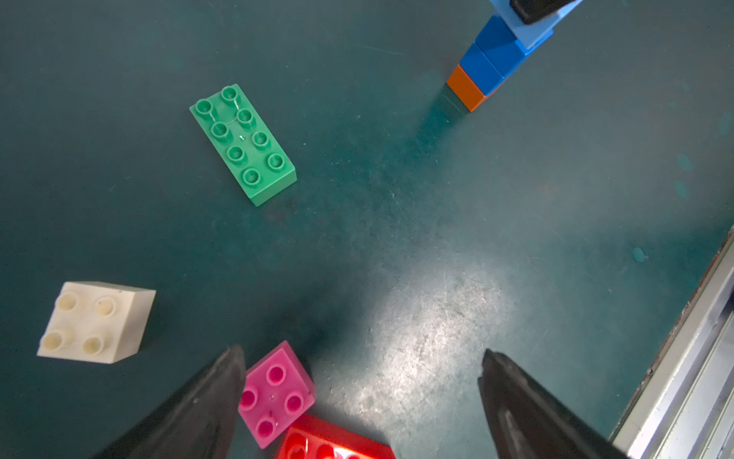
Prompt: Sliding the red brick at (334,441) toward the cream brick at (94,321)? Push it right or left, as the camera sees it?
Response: left

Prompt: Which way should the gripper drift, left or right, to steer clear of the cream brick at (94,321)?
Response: right

